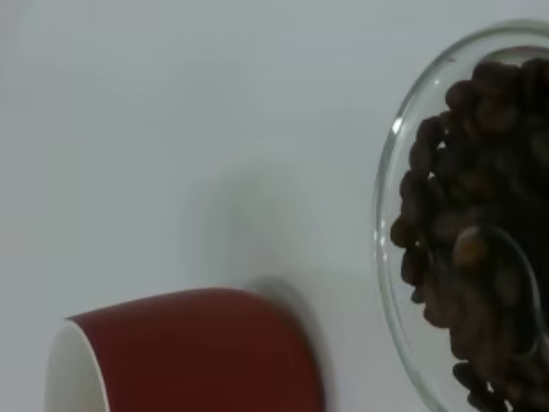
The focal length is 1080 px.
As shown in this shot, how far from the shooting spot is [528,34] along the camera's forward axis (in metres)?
0.208

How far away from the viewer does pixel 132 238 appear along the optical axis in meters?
0.556

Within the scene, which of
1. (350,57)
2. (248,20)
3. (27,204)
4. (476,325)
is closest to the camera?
(476,325)

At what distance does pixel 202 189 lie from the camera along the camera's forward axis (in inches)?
19.09

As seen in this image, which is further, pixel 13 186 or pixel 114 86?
pixel 13 186

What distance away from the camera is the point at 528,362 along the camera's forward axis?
0.703 feet

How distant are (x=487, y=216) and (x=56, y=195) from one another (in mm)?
471

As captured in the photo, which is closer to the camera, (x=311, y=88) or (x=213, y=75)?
(x=311, y=88)

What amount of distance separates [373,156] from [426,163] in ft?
0.462

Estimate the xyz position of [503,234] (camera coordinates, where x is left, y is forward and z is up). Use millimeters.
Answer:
(-46, 216, -6)

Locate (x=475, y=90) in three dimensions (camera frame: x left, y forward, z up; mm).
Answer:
(-41, 222, 24)

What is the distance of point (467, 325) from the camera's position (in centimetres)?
22.7

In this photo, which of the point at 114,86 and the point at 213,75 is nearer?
the point at 213,75

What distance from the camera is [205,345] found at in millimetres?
388

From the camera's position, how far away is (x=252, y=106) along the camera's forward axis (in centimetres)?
44.3

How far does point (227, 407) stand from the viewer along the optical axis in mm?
381

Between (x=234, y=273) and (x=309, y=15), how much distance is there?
12.1cm

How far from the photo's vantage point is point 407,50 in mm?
354

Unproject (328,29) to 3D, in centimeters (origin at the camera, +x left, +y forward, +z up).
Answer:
(-2.0, 39.2, 6.4)

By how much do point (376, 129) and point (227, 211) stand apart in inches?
4.49

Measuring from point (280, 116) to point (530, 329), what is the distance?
22.3 centimetres

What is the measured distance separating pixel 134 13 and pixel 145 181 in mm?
83

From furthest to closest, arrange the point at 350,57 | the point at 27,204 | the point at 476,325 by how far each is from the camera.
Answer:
the point at 27,204, the point at 350,57, the point at 476,325
